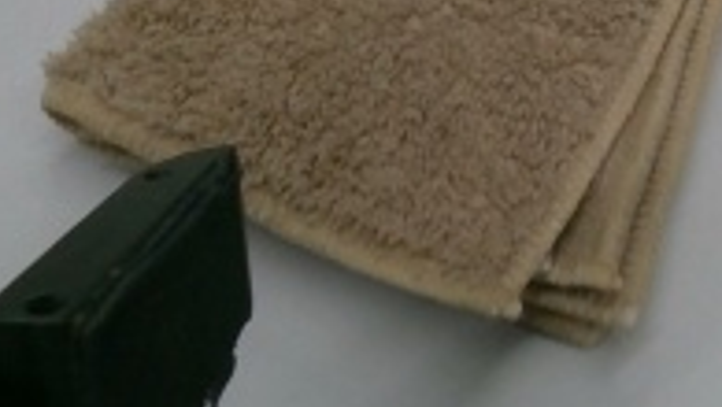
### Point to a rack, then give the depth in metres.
not in the image

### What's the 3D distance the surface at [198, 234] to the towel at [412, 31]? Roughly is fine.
0.11 m

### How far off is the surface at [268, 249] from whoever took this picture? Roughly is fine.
0.18 m

